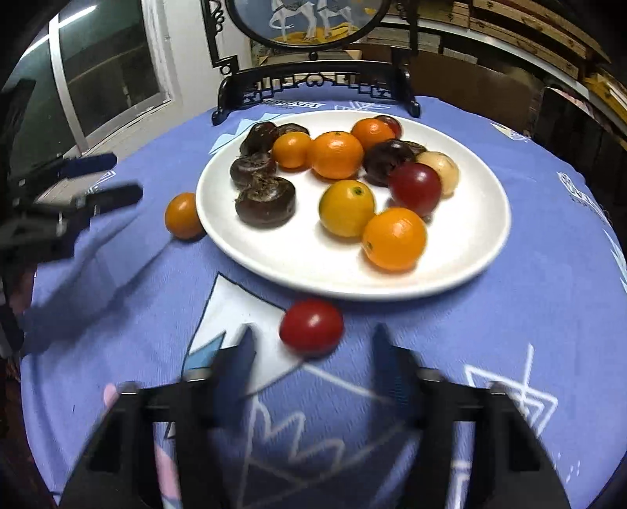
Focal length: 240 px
(1) If a vertical crop line were drawn between the loose red fruit @ 311,327 and the loose orange @ 183,215, which side, left or right, should you keep to retain the loose orange @ 183,215?
Solution: Left.
(2) Suppose the camera were aimed squarely at the loose orange @ 183,215. Which way, right or left, should it pan to center the loose red fruit @ 311,327?
Solution: Right.
